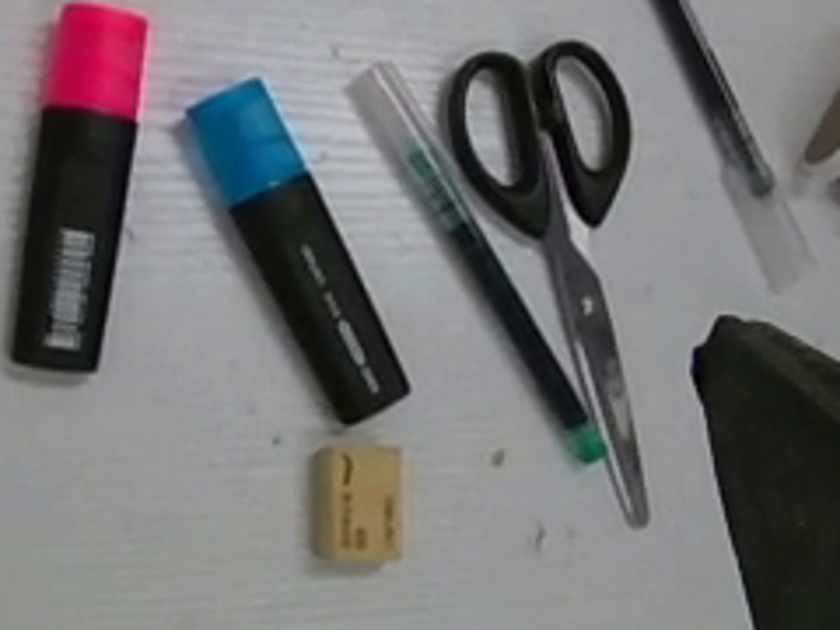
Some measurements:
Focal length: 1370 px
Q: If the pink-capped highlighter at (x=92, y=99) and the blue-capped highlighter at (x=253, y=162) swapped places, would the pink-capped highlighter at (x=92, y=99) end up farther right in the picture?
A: yes
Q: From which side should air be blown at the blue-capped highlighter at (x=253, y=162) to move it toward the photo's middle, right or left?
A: left
